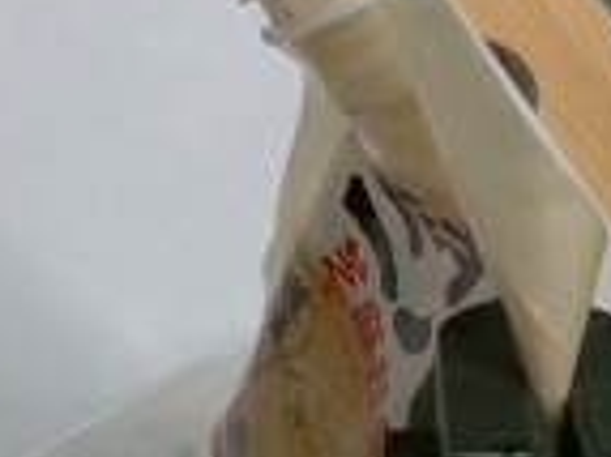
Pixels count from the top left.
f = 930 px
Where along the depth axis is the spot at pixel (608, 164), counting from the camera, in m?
I'd estimate 0.402 meters.
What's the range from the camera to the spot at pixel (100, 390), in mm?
Close to 296 millimeters.
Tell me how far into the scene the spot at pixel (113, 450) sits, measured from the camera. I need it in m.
About 0.287 meters.
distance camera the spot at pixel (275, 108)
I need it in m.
About 0.355 meters.
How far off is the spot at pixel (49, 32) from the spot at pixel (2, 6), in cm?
The distance is about 1.8 centimeters.
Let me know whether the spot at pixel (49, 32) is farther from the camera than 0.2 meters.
Yes.
